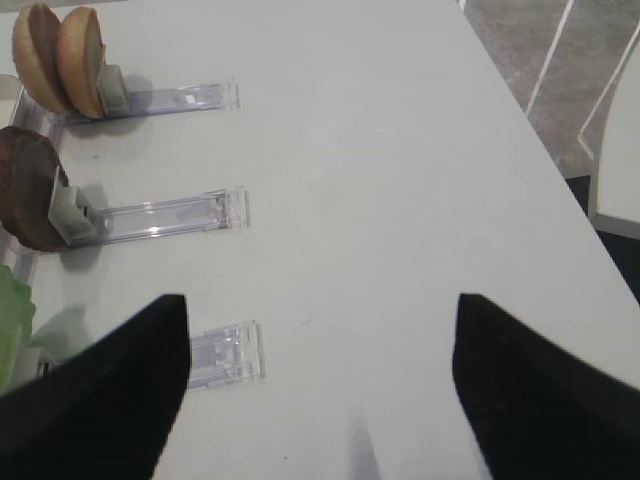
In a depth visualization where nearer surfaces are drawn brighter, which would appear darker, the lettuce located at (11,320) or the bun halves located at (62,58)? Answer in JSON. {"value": "the bun halves"}
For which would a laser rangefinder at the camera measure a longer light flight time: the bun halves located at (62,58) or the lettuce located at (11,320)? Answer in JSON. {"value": "the bun halves"}
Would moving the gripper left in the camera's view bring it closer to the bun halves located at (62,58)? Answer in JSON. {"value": "yes"}
